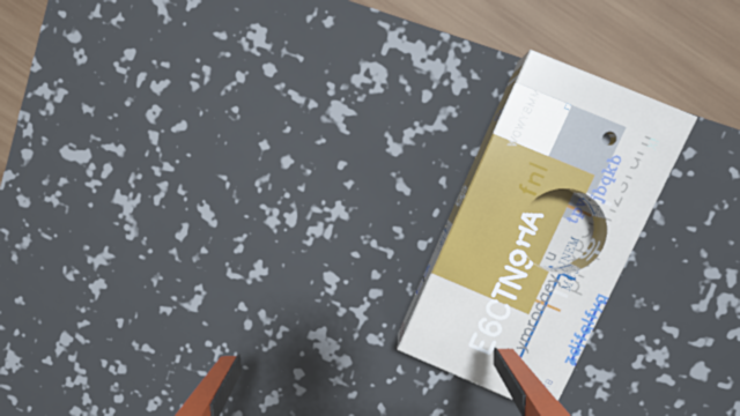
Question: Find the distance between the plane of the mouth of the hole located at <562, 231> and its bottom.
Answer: ~0.010 meters

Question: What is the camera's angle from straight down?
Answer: ~6 deg

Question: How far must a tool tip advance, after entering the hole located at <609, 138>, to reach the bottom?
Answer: ~0.004 meters

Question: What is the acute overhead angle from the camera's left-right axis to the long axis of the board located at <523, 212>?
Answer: ~67 deg

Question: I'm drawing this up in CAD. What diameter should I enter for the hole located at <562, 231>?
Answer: ~0.029 meters

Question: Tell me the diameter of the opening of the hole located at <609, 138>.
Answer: ~0.005 meters

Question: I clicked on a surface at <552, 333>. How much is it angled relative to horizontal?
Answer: ~0 deg

